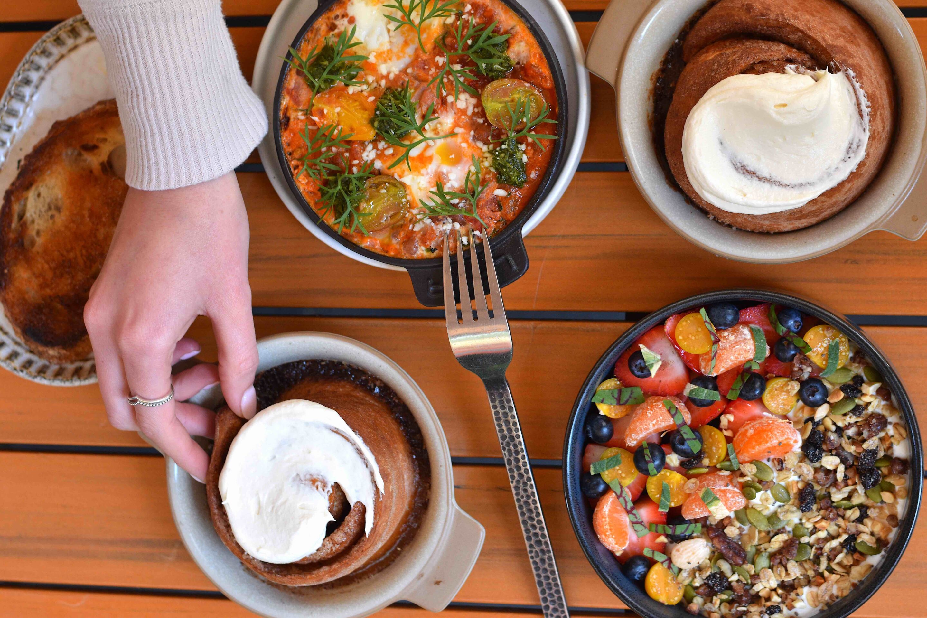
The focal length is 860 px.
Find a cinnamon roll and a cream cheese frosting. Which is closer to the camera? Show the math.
Cinnamon roll: at (319, 475), depth ≈ 35.0 cm
Cream cheese frosting: at (775, 138), depth ≈ 31.6 cm
Compare the depths: 31.6 < 35.0
Answer: cream cheese frosting
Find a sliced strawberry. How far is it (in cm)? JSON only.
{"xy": [666, 370], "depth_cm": 37.4}
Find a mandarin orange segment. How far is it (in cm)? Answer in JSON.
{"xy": [766, 439], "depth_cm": 36.1}
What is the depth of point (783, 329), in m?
0.363
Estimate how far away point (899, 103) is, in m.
0.326
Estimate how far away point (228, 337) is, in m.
0.348
